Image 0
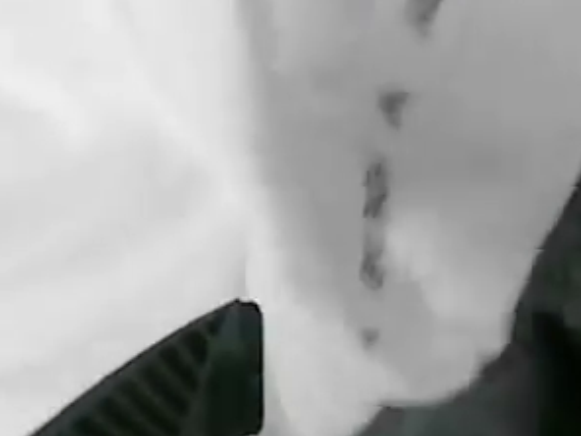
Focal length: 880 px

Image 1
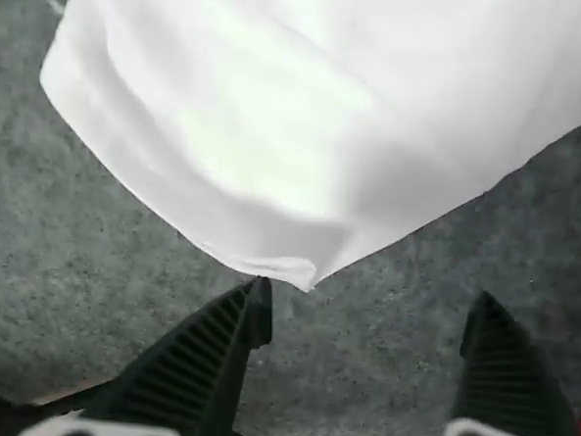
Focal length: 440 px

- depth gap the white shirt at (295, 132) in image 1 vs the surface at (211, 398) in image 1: 6.7 centimeters
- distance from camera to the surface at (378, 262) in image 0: 15.1 centimeters
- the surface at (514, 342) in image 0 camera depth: 15.7 centimeters
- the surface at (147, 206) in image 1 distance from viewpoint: 17.0 centimeters
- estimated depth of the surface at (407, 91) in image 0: 13.4 centimeters
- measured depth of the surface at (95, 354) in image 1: 20.6 centimeters
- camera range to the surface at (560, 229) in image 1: 16.5 centimeters
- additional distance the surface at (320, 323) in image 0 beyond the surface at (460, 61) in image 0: 2.8 centimeters
